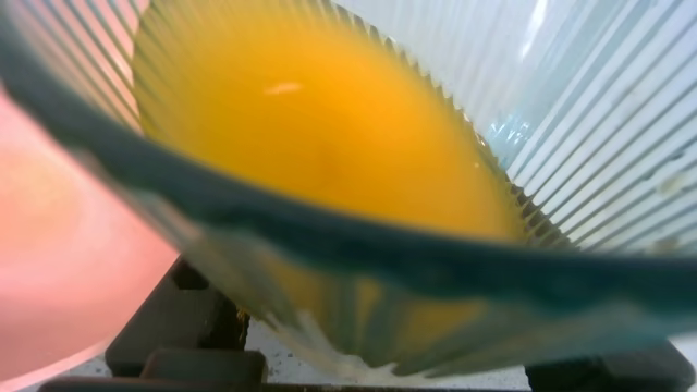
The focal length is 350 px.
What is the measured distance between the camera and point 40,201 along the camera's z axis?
0.499ft

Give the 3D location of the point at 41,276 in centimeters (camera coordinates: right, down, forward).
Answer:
(-12.3, 3.1, 14.2)

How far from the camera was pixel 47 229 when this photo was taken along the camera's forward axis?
15.0 centimetres

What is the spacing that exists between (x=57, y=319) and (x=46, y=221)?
5.1cm

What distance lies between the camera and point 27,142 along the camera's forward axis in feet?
0.514

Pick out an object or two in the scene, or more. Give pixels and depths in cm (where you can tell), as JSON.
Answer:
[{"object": "ribbed cup", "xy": [588, 120]}, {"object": "liquid", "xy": [327, 131]}, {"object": "bowl", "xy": [54, 261], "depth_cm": 14.6}]

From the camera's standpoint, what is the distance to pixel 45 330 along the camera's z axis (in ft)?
0.380

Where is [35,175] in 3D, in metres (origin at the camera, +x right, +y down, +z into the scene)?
(-0.137, -0.011, 0.154)

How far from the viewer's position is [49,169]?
6.23 inches

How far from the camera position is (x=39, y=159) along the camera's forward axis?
0.157 meters

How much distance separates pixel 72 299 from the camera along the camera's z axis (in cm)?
13.4

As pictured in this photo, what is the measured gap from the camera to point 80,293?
0.453 ft
